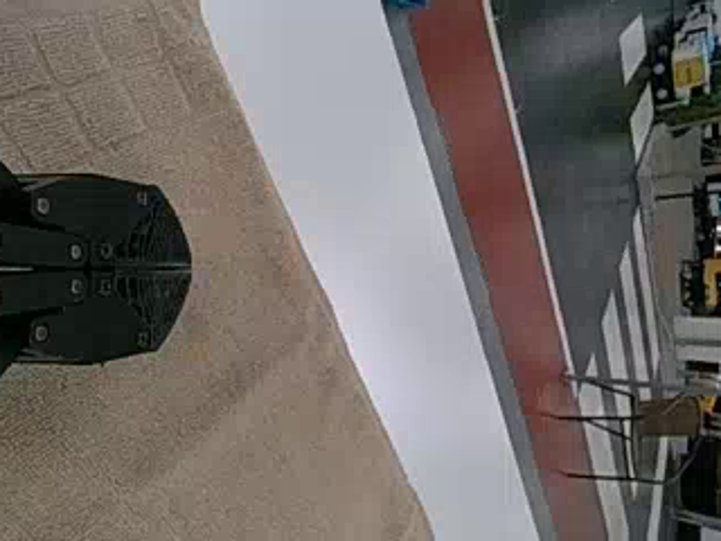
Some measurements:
[request] Measure the spot at pixel x=665, y=267 to the spot at pixel x=573, y=183, straight line. (in feet)
[reply] around 13.4 ft
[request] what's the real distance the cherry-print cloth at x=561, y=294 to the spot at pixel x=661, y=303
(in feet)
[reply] I don't see a cherry-print cloth.
[request] I need to know if the woven cloth at x=246, y=370 is closer than 0.6 ft to the camera.
[reply] no
